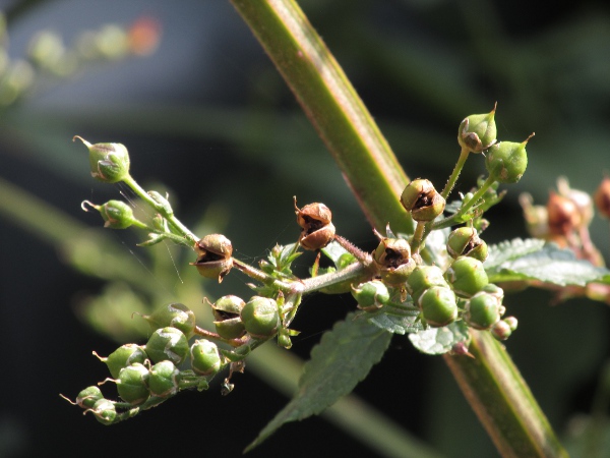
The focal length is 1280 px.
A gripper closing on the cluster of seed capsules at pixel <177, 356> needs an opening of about 11 millimeters.
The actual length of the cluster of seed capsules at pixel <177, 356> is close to 27 millimeters.
